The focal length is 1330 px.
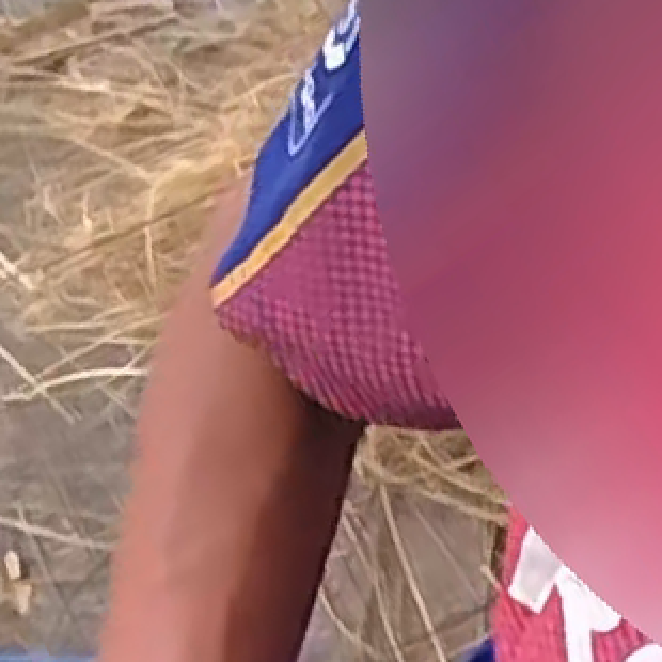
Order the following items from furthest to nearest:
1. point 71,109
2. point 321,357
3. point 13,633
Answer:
point 71,109
point 13,633
point 321,357

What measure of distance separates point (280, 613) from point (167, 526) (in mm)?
43

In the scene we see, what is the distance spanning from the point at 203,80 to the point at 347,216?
3.268 ft

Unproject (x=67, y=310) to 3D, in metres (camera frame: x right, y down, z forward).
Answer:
(-0.220, -0.017, 1.095)

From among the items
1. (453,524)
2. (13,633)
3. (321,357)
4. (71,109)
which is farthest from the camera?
(71,109)

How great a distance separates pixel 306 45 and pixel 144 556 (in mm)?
947

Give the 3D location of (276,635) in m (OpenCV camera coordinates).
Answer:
(-0.017, 0.090, 0.402)

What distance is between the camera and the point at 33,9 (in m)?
1.624

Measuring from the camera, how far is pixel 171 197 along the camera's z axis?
42.79 inches

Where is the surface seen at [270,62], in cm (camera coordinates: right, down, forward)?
(-5.9, -26.1, 127.6)

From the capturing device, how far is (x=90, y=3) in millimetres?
1586

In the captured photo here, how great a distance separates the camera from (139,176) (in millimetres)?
1168

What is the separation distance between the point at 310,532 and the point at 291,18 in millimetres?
903

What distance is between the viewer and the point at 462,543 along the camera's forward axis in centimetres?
98.8

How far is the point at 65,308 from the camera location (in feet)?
3.595

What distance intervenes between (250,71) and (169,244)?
0.256 m

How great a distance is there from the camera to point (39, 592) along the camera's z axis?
0.909 metres

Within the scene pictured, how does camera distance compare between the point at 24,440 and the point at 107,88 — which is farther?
the point at 107,88

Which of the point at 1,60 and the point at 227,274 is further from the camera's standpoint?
the point at 1,60

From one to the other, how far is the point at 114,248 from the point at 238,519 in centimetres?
75.3

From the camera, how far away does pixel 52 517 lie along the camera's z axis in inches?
37.10

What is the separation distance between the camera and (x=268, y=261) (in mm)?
377

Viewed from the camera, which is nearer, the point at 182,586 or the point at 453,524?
the point at 182,586
